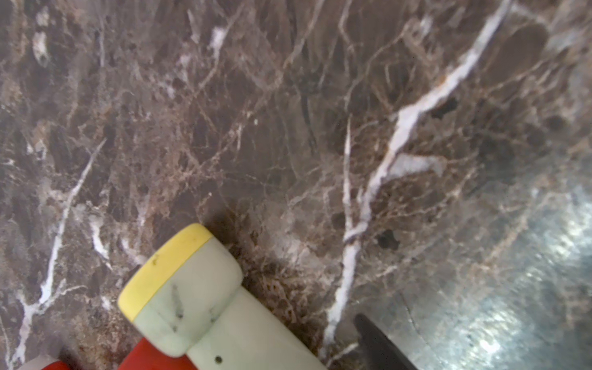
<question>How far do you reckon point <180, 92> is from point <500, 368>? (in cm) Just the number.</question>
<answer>17.8</answer>
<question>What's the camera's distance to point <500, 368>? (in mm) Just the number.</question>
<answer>117</answer>
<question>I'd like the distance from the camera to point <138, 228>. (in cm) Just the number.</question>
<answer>14.0</answer>
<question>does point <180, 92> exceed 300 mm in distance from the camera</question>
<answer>no</answer>
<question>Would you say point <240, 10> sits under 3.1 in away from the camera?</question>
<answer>no</answer>
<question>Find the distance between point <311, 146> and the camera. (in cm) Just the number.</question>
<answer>11.1</answer>
